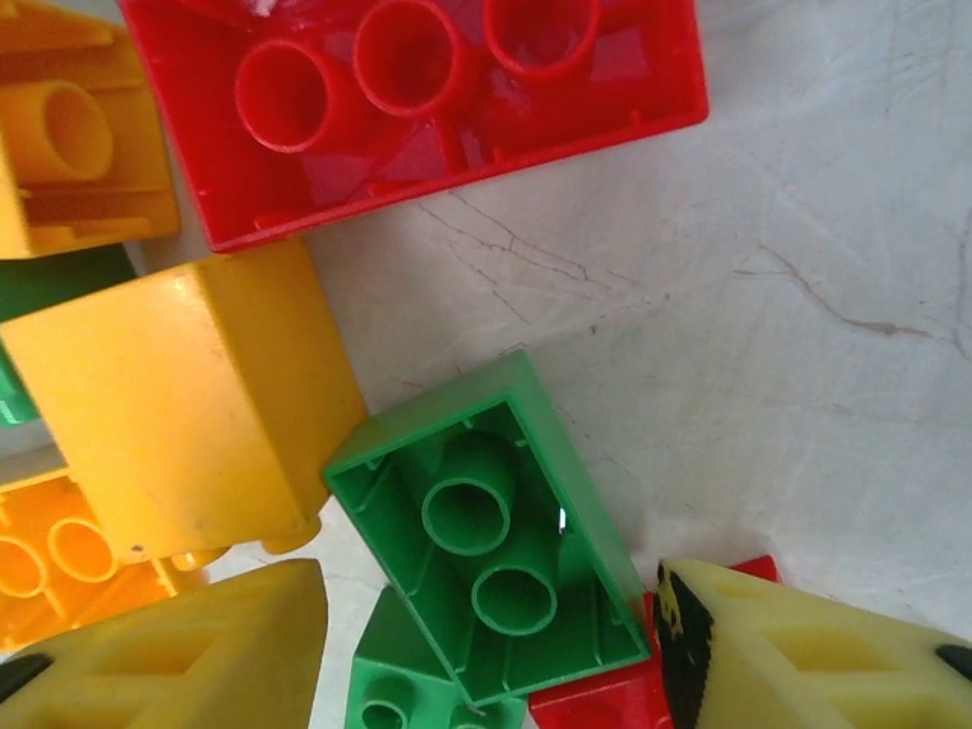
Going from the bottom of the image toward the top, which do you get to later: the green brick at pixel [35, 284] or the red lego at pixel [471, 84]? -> the red lego
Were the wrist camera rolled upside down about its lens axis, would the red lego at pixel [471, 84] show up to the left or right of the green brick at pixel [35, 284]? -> left
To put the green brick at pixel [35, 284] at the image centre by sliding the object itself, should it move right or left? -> right
